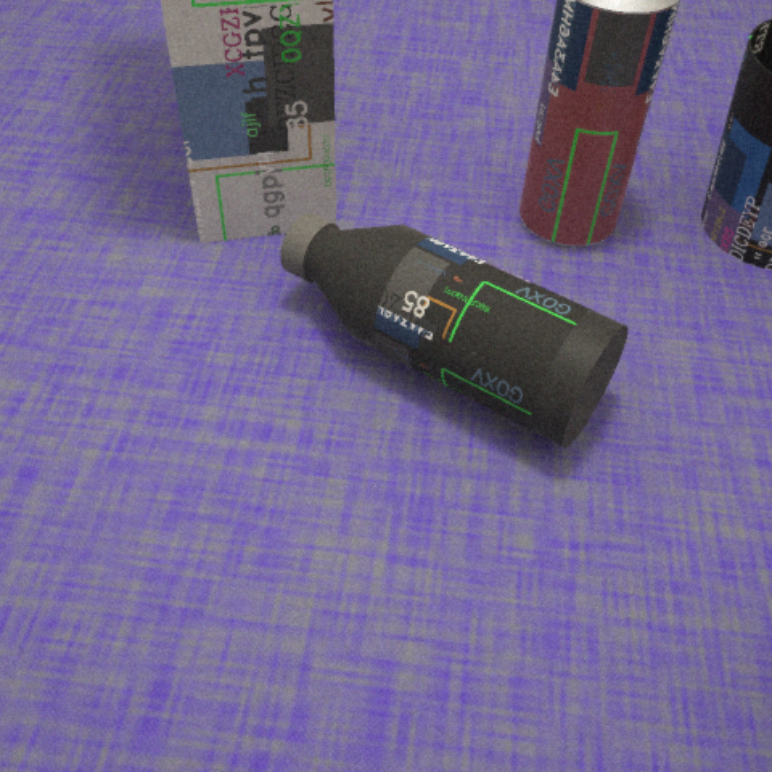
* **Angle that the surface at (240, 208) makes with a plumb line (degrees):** 0
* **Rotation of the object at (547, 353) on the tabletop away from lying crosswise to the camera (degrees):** 35
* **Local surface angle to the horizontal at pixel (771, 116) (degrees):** 86
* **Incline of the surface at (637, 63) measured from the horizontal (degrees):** 90
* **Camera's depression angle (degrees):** 48
